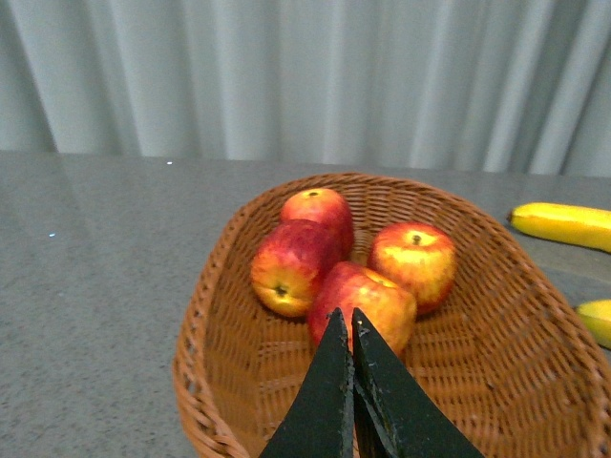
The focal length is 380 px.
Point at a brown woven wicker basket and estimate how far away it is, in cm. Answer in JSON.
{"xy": [506, 358], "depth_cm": 25.3}
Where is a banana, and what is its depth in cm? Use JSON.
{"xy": [584, 226], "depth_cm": 40.7}
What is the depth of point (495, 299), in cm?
28.8
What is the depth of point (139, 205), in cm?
49.6
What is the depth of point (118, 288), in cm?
35.0
